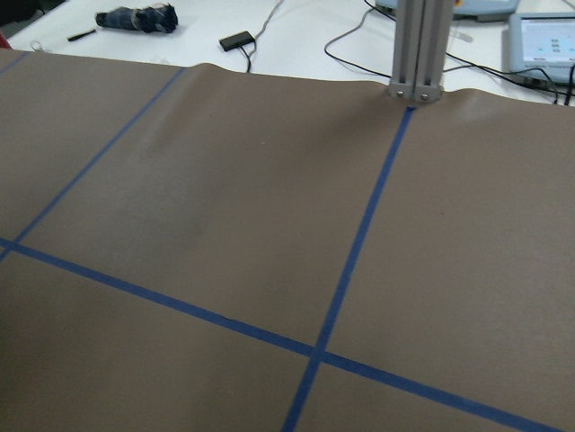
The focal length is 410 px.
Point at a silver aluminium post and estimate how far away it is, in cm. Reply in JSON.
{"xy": [415, 54], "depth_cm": 51.5}
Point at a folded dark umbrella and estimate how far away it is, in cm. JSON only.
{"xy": [137, 18], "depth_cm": 105.6}
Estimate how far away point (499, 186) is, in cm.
45.3
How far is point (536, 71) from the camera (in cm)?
68.6
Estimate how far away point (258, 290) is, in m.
0.418
